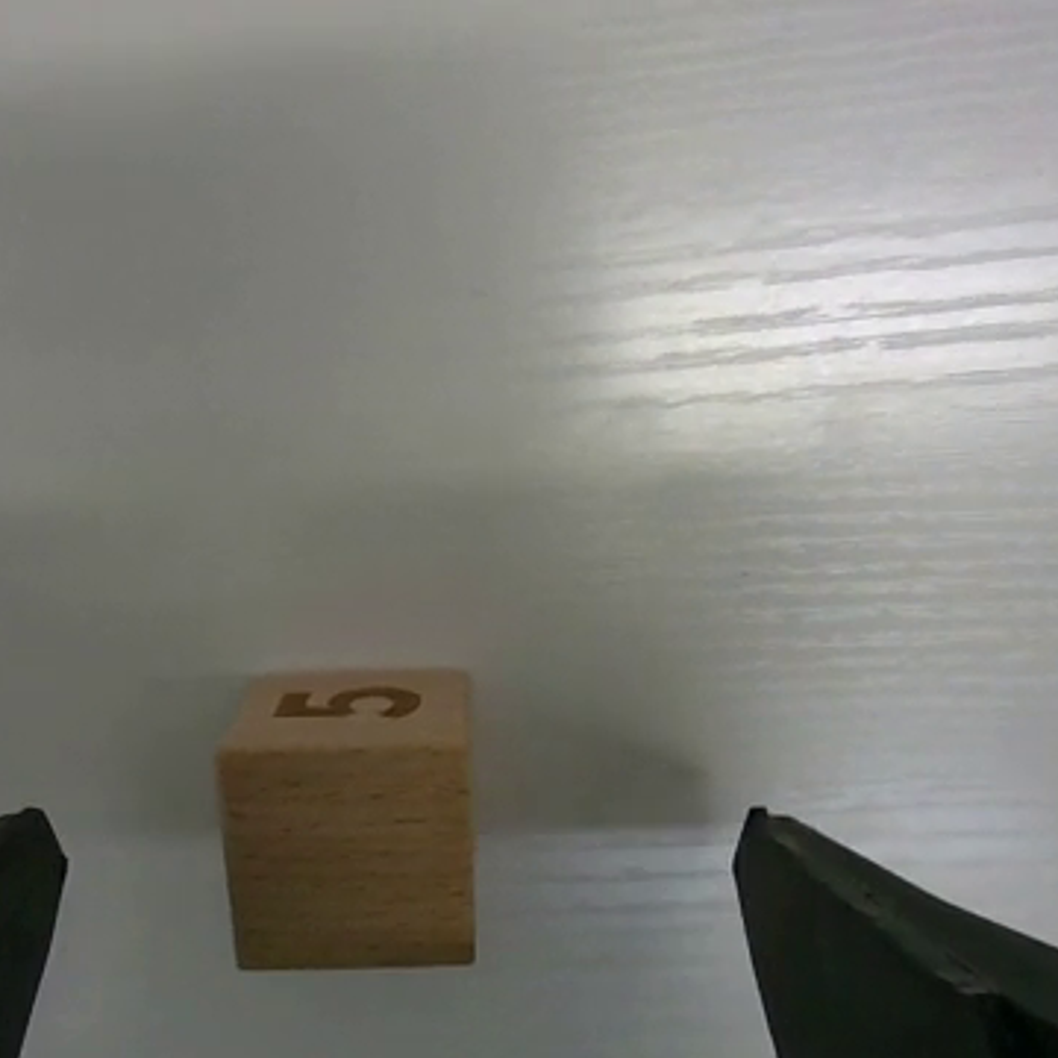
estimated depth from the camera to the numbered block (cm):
13.6
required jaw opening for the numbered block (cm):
2.9
